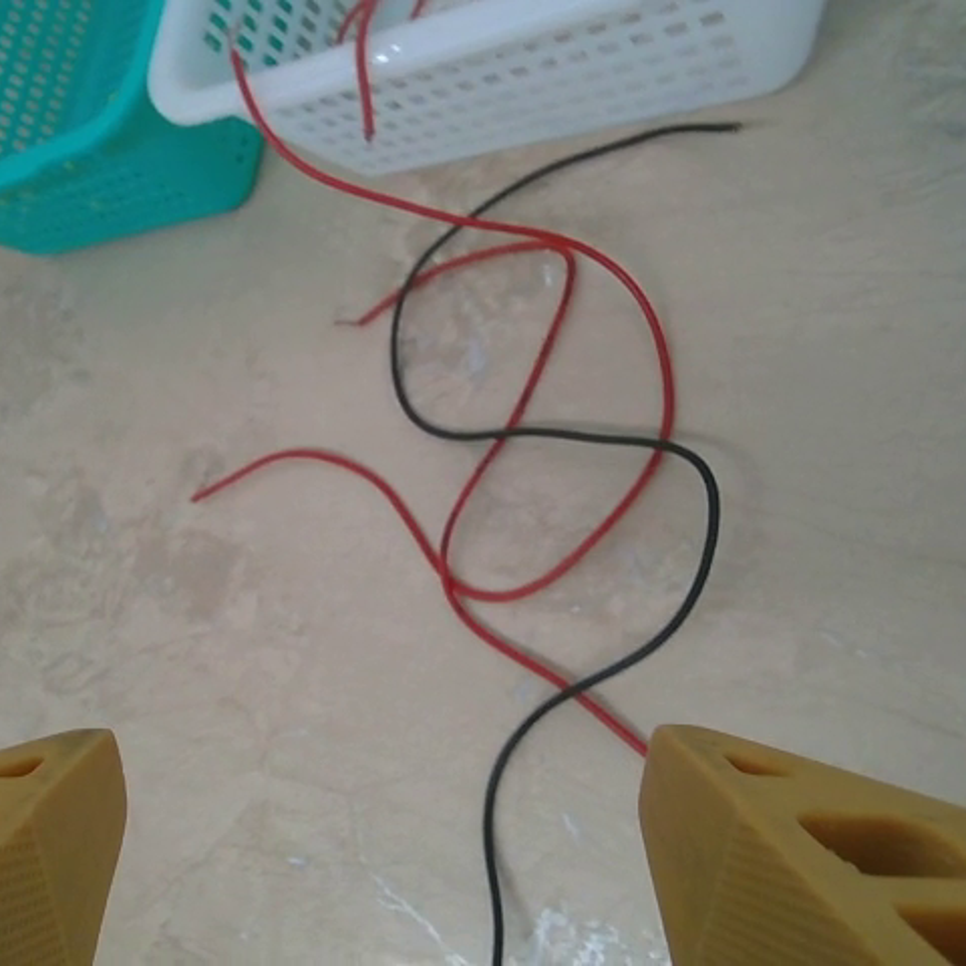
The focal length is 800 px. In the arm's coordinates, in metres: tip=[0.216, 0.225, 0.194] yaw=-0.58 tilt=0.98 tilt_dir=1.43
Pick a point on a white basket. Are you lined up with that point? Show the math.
White basket: at (481, 75)
Spot straight below the gripper: (707, 785)
Offset right in the picture ≈ -0.023 m
Offset up in the picture ≈ 0.220 m
Picture right, in the arm's axes = (cos(yaw), sin(yaw)) = (cos(-0.58), sin(-0.58)) = (0.836, -0.548)
Picture up, in the arm's axes = (-sin(yaw), cos(yaw)) = (0.548, 0.836)
Move = offset right × picture right + offset up × picture up = -0.023 × (0.836, -0.548) + 0.220 × (0.548, 0.836) = (0.101, 0.197) m
Goal = tip + move = (0.216, 0.225) + (0.101, 0.197) = (0.317, 0.422) m
Distance to move = √(0.101² + 0.197²) = 0.221 m
Lined up (within 0.02 m)? 0.221 ≥ 0.02, so no
